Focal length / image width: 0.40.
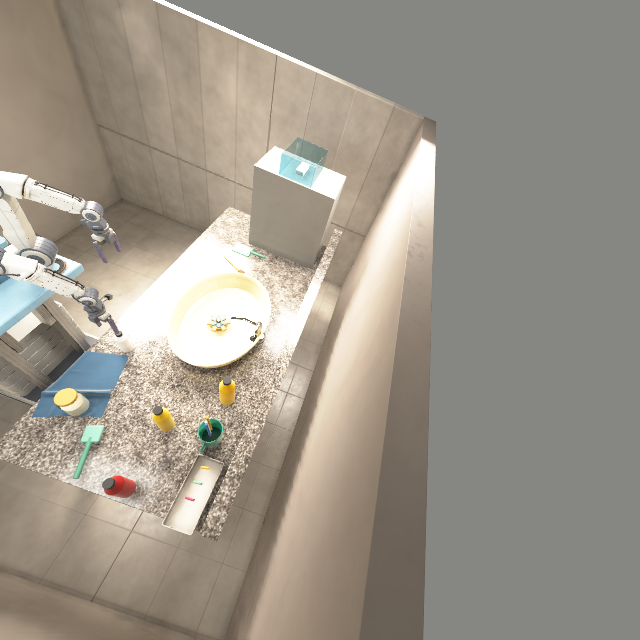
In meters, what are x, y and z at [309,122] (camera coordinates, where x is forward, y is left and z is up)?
(2.190, 0.084, 1.573)

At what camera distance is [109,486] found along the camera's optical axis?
983mm

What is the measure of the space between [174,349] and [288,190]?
1.195 metres

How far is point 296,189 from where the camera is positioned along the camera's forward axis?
5.802ft

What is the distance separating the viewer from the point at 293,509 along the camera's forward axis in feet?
3.677

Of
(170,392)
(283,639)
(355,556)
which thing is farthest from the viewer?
(170,392)

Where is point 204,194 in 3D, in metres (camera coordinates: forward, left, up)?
(2.958, 1.243, 1.351)

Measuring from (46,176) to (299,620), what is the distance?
3576mm

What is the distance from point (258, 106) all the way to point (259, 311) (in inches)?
66.62

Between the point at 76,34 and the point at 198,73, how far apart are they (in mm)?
1034

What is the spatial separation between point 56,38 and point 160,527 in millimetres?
3680

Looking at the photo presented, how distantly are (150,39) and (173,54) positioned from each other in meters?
0.180

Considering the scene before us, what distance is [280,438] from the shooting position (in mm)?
2248

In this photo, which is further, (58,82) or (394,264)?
(58,82)

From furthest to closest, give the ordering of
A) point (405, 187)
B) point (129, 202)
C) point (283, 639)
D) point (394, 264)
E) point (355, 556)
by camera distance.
1. point (129, 202)
2. point (405, 187)
3. point (394, 264)
4. point (283, 639)
5. point (355, 556)

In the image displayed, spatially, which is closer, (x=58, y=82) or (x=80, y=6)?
(x=80, y=6)

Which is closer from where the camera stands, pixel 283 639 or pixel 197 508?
pixel 283 639

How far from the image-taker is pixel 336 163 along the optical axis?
2363 mm

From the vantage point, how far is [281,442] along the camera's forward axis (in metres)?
2.232

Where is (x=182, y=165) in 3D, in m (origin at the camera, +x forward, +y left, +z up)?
(2.773, 1.387, 1.559)

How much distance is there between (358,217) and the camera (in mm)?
2675

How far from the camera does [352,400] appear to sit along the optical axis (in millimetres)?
900

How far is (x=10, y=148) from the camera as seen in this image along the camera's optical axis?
212.5 centimetres
